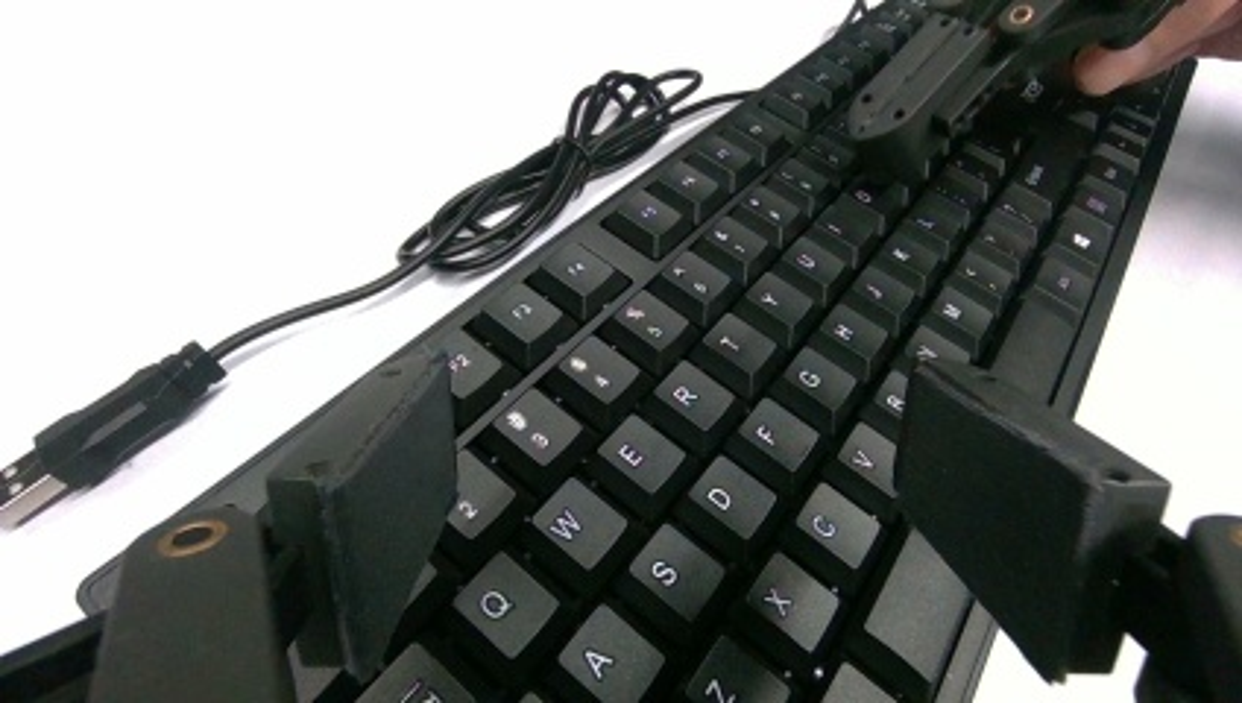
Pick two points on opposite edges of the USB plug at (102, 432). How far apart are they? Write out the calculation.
True span ≈ 1.2 cm
Edges: (88, 409), (120, 461)
Apparent span = sqrt((120 - 88)^2 + (461 - 409)^2) = 61 px
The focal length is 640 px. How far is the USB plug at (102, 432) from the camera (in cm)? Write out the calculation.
Distance from the camera = focal length * true span / apparent span = 640 * 1.2 / 61 = 12.6 cm
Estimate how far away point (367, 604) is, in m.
0.07
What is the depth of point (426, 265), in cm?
17.2
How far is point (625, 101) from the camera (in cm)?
23.0
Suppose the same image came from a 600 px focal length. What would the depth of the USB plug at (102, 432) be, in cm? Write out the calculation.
Distance from the camera = focal length * true span / apparent span = 600 * 1.2 / 61 = 11.8 cm
